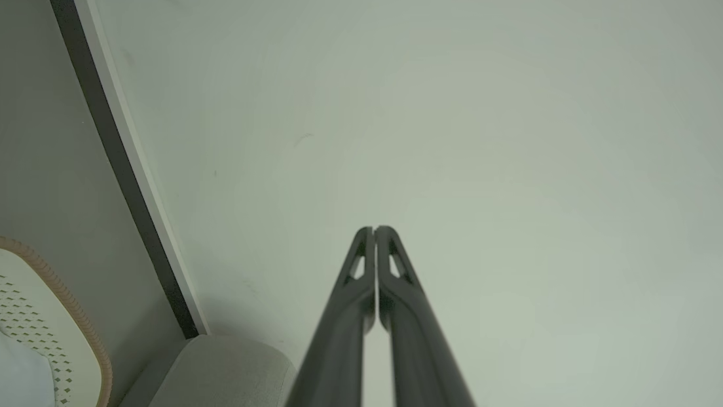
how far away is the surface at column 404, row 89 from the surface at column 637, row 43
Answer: 36.3 cm
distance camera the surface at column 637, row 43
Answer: 46.8 cm
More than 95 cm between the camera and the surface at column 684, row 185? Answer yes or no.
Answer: no
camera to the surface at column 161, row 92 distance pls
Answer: 54.5 cm
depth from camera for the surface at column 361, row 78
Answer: 51.9 cm
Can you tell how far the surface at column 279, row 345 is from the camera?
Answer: 85.5 cm
